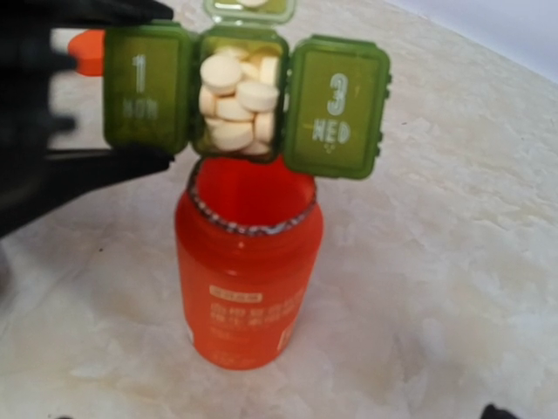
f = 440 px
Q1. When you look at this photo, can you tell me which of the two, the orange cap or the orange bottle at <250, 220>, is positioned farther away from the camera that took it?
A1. the orange cap

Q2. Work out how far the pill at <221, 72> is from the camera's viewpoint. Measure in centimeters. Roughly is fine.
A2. roughly 13 cm

